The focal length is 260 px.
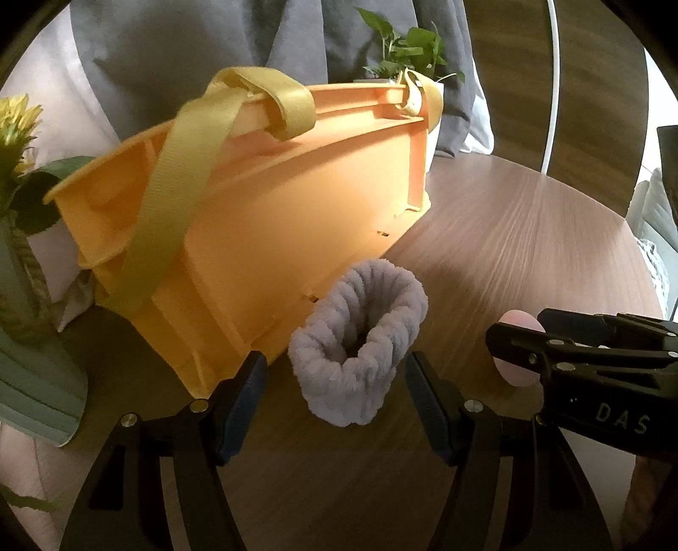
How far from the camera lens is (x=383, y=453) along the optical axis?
0.374 ft

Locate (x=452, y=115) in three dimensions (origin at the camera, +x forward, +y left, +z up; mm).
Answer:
(405, -237, 351)

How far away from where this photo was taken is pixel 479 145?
0.482 m

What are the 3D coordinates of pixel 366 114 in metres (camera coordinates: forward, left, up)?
(0.140, -0.020, 0.111)

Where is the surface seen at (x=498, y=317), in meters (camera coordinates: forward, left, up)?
(0.167, -0.121, -0.022)

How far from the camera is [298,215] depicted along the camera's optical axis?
13.8 cm

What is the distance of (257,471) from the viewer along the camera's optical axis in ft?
0.358

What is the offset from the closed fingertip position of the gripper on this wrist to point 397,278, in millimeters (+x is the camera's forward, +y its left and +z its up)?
(0, -31, 40)

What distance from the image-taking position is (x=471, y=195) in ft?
1.029

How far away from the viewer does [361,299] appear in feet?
0.434

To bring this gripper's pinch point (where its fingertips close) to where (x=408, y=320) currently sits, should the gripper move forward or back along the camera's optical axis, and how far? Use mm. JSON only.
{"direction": "back", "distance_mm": 19}

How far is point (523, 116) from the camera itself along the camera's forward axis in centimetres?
37.5

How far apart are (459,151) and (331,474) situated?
2.054 feet

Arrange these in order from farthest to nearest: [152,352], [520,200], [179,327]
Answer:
[520,200] > [152,352] > [179,327]

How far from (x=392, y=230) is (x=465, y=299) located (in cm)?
9.0

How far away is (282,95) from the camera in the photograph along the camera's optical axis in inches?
2.92

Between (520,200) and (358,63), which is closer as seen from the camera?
(520,200)

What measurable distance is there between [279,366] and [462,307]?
0.445 feet

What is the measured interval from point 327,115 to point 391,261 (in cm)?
13.2

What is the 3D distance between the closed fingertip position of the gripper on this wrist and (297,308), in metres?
0.050

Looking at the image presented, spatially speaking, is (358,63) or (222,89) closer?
(222,89)

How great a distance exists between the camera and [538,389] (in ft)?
0.402

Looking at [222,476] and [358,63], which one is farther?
[358,63]

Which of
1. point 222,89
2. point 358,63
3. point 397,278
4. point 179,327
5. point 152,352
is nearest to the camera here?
point 222,89

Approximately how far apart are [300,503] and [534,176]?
0.647 meters

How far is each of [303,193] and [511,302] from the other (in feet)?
0.580

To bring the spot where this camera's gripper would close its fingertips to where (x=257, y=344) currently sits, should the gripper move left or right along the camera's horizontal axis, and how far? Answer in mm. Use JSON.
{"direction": "left", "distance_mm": 47}
